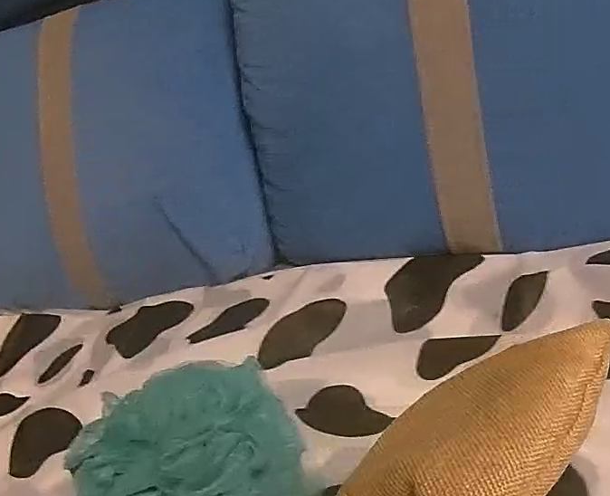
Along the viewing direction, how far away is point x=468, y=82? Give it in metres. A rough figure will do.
About 0.49 metres from the camera.
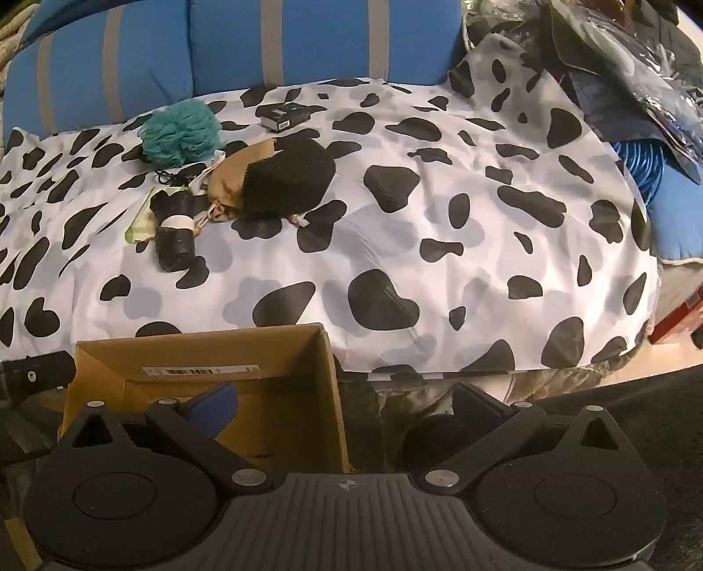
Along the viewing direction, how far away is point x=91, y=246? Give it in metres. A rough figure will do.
About 0.31 metres from the camera.
